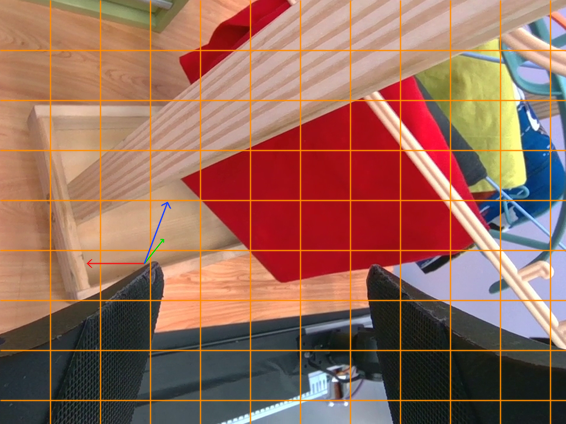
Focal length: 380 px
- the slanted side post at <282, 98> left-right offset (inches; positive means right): 0.3
